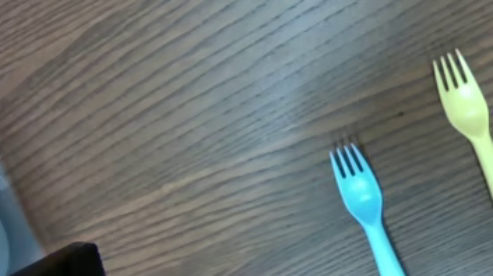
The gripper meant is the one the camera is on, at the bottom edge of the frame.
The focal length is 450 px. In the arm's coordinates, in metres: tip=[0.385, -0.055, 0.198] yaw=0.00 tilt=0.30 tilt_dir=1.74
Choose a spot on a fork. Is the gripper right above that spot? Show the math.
Fork: pixel (356, 180)
Spot straight below the gripper: (327, 116)
Gap right in the picture ≈ 0.020 m
Gap up in the picture ≈ -0.040 m
Picture right, in the arm's axes = (cos(yaw), sin(yaw)) = (cos(0.00), sin(0.00)) = (1.000, 0.000)
Picture up, in the arm's axes = (-sin(yaw), cos(yaw)) = (0.000, 1.000)
Move = gap right × picture right + gap up × picture up = 0.020 × (1.000, 0.000) + (-0.040) × (0.000, 1.000) = (0.020, -0.040) m
Goal = tip + move = (0.385, -0.055) + (0.020, -0.040) = (0.405, -0.095) m
Length of the move = √(0.020² + (-0.040)²) = 0.045 m
Lined up (within 0.02 m)? 0.045 ≥ 0.02, so no
